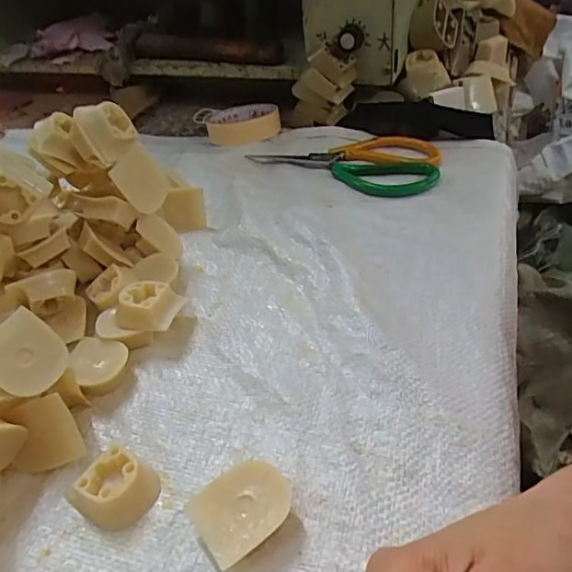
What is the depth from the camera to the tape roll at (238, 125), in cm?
60.5
